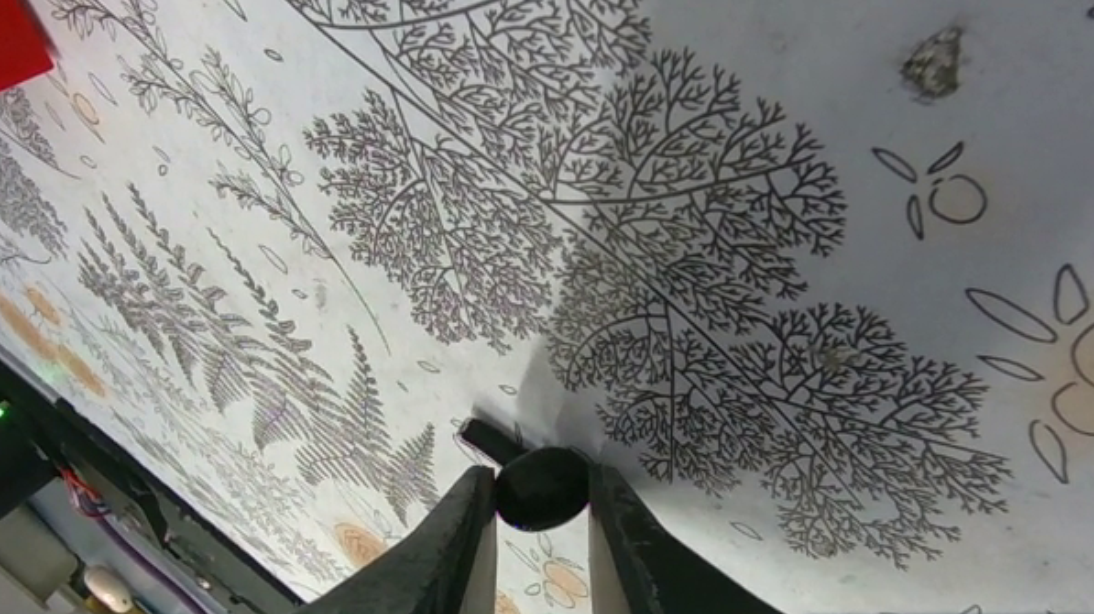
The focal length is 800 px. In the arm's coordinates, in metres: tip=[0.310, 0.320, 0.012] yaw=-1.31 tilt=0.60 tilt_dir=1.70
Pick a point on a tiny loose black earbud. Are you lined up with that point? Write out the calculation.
Tiny loose black earbud: pixel (543, 482)
Spot straight below the gripper: (543, 480)
Error right in the picture ≈ 0.001 m
Error up in the picture ≈ 0.002 m
Picture right, in the arm's axes = (cos(yaw), sin(yaw)) = (cos(-1.31), sin(-1.31)) = (0.258, -0.966)
Picture up, in the arm's axes = (-sin(yaw), cos(yaw)) = (0.966, 0.258)
Move = error right * picture right + error up * picture up = 0.001 * (0.258, -0.966) + 0.002 * (0.966, 0.258) = (0.002, 0.000) m
Goal = tip + move = (0.310, 0.320) + (0.002, 0.000) = (0.312, 0.320) m
Length of the move = sqrt(0.002^2 + 0.000^2) = 0.002 m
Lined up (within 0.02 m)? 0.002 < 0.02, so yes
